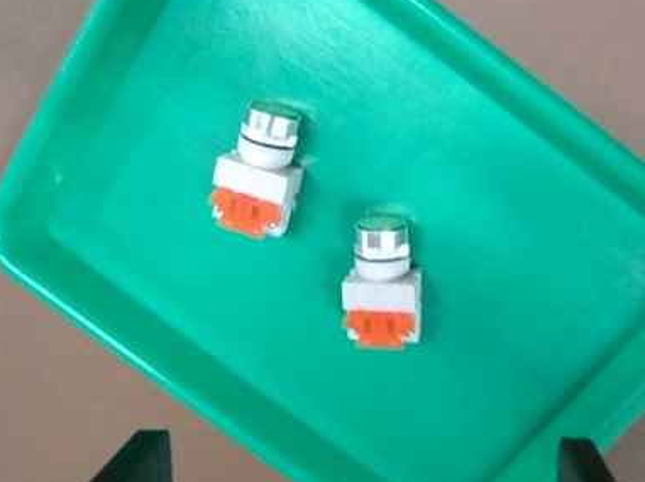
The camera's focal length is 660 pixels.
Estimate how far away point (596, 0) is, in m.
0.307
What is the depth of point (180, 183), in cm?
35.9
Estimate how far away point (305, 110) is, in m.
0.339
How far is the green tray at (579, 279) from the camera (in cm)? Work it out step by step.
Real size ≈ 33.5 cm
Opposite edges: (82, 29), (612, 439)
Size in the image = √((612 - 82)² + (439 - 29)²) = 670 px
Distance = focal length × real size / size in the image = 660 × 33.5 / 670 = 33.0 cm
